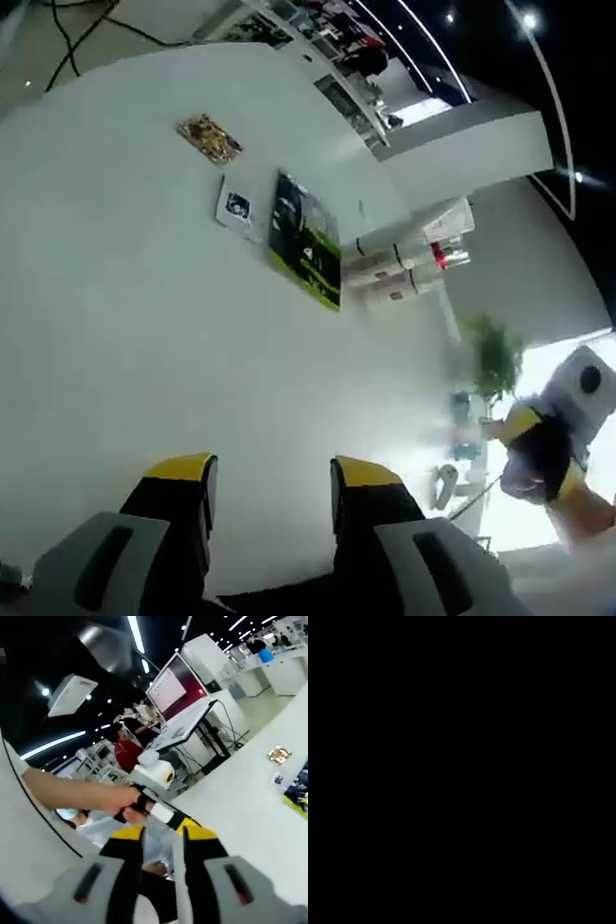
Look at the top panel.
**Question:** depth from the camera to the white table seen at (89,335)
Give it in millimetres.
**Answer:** Looks like 105 millimetres.

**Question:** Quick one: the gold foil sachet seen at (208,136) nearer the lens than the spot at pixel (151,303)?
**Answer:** no

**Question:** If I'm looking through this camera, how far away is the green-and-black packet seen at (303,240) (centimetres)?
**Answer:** It's about 29 centimetres away.

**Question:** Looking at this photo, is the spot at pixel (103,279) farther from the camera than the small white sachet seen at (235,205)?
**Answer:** no

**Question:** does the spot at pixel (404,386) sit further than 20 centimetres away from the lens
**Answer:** yes

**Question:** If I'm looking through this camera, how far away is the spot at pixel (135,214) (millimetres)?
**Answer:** Approximately 143 millimetres.

